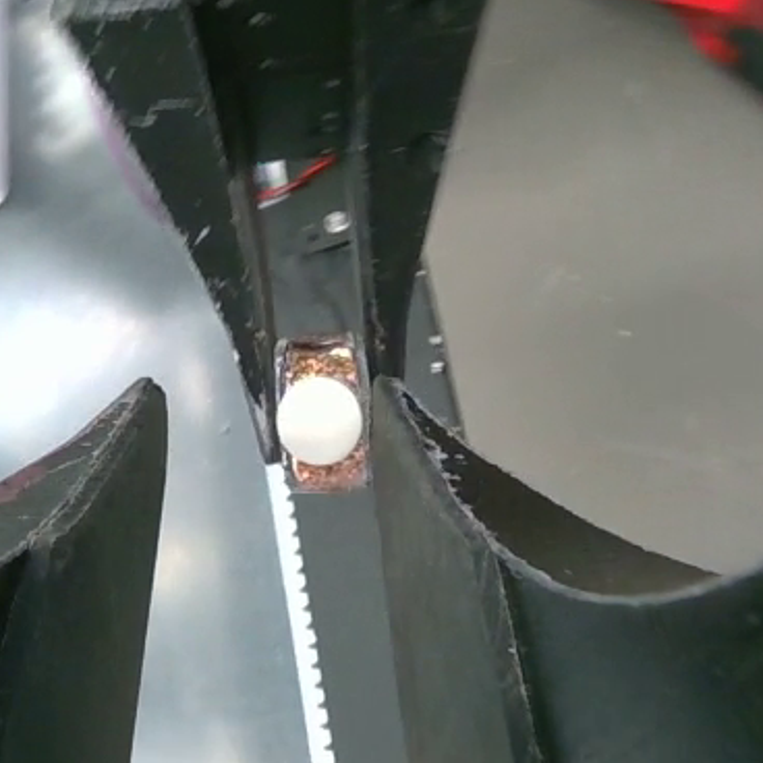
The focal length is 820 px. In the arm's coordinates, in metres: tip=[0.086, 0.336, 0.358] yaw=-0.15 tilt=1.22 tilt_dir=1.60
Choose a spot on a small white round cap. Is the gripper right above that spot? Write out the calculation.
Small white round cap: pixel (320, 417)
Going straight down, the gripper lands at: (549, 494)
Offset right in the image ≈ 0.010 m, ignoring height (the point only appears left of the landing spot because of the viewpoint)
Offset up in the image ≈ -0.005 m, ignoring height (the point only appears above the landing spot because of the viewpoint)
Image right, in the arm's axes = (cos(yaw), sin(yaw)) = (cos(-0.15), sin(-0.15)) = (0.989, -0.149)
Image up, in the arm's axes = (-sin(yaw), cos(yaw)) = (0.149, 0.989)
Move = offset right × image right + offset up × image up = 0.010 × (0.989, -0.149) + (-0.005) × (0.149, 0.989) = (0.009, -0.006) m
New position = tip + move = (0.086, 0.336) + (0.009, -0.006) = (0.095, 0.330) m
Length of the move = √(0.009² + (-0.006)²) = 0.011 m
Lined up (within 0.02 m)? 0.011 < 0.02, so yes
